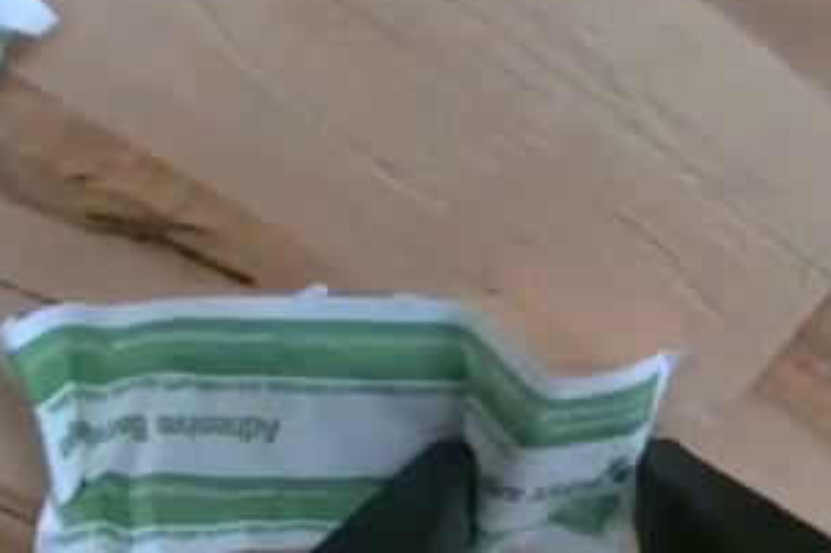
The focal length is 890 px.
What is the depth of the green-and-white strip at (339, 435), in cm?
8.4
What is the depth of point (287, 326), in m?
0.08
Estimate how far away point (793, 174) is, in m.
0.08
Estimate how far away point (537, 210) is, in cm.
7.7
